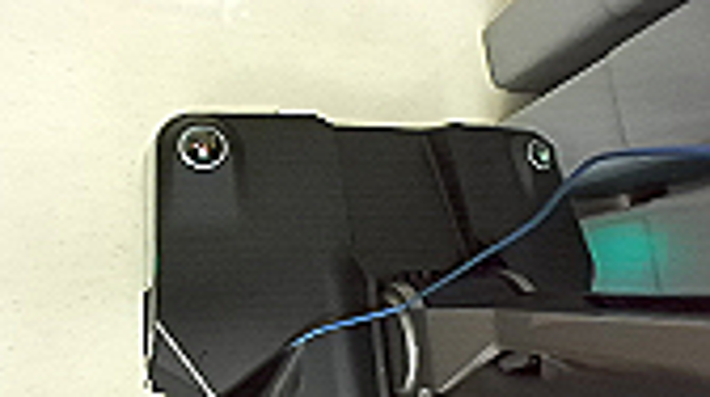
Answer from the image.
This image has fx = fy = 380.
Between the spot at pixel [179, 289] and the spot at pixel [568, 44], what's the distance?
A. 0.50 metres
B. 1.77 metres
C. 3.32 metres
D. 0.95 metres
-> D. 0.95 metres
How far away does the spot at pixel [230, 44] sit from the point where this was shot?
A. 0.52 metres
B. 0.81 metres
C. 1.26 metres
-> B. 0.81 metres
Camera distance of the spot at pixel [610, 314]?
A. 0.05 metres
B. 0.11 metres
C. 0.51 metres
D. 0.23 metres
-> D. 0.23 metres
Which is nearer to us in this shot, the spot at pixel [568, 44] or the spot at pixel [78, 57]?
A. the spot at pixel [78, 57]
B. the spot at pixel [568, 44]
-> A. the spot at pixel [78, 57]
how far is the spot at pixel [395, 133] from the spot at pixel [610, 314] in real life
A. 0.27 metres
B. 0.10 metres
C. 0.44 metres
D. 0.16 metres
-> C. 0.44 metres
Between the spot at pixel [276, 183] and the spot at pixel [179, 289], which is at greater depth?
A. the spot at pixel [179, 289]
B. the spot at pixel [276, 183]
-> B. the spot at pixel [276, 183]
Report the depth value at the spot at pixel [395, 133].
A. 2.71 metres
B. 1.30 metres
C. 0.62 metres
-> C. 0.62 metres
